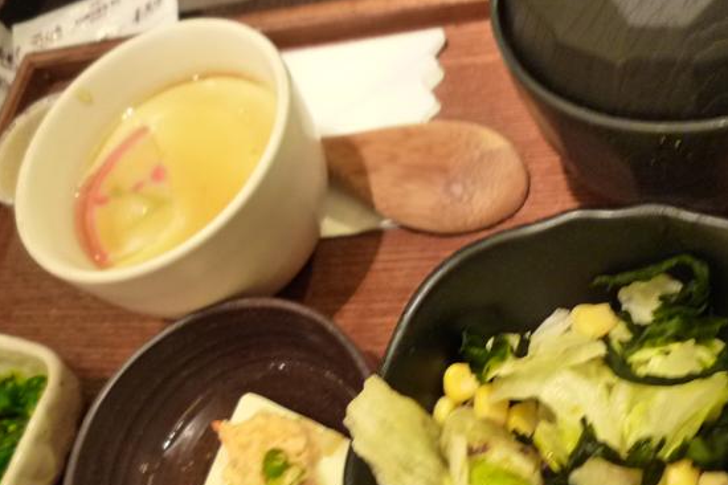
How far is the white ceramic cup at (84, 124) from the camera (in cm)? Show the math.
Edge pixels: (18, 170), (326, 170)
Actual span ≈ 10.3 cm
Span in pixels = 326 − 18 = 308 px
Focal length ≈ 760 px
Depth = focal length × actual span ÷ span in pixels = 760 × 10.3 ÷ 308 = 25.4 cm
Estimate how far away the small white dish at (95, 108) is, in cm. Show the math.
Edge pixels: (18, 168), (327, 168)
Actual span ≈ 10.3 cm
Span in pixels = 327 − 18 = 309 px
Depth = focal length × actual span ÷ span in pixels = 760 × 10.3 ÷ 309 = 25.3 cm
